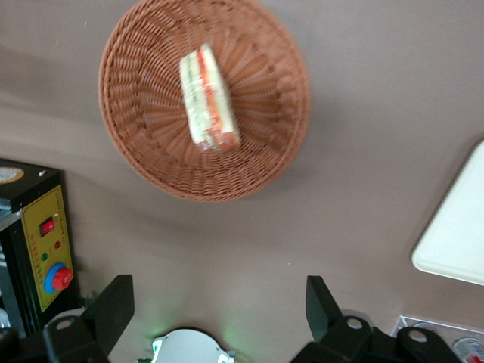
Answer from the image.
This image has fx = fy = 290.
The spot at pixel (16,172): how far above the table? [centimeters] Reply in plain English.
Its height is 4.8cm.

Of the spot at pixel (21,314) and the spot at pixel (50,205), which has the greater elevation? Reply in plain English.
It's the spot at pixel (21,314).

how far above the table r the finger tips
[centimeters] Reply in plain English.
The tips are 33.6cm up.

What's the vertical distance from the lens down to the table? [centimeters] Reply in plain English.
It's 45.9cm up.

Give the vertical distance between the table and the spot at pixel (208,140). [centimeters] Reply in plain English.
It's 13.2cm up.

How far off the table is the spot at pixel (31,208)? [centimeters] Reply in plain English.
It's 9.3cm up.

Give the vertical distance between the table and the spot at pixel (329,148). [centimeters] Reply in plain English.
It's 0.0cm up.

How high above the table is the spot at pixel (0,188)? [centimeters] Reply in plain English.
Its height is 10.1cm.

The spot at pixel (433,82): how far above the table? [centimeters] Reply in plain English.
It's 0.0cm up.

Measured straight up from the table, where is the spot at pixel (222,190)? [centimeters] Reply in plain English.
Its height is 4.5cm.

